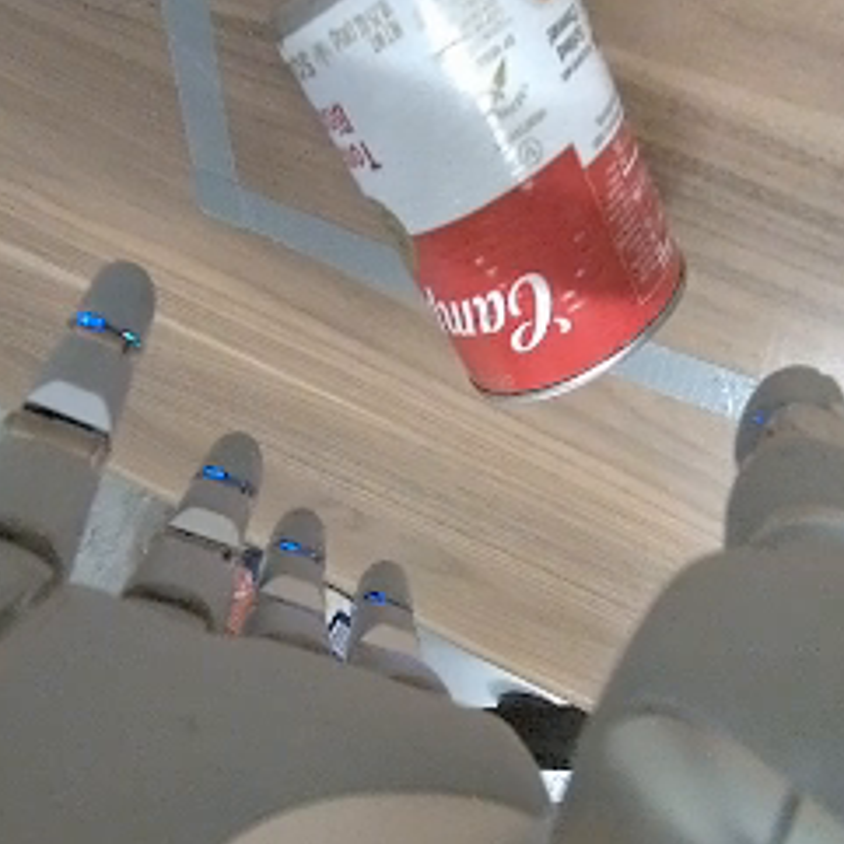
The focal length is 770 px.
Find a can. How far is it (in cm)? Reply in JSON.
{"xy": [443, 57], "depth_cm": 15.9}
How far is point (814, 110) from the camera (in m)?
0.191
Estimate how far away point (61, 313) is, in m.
0.411
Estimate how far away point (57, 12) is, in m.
0.274
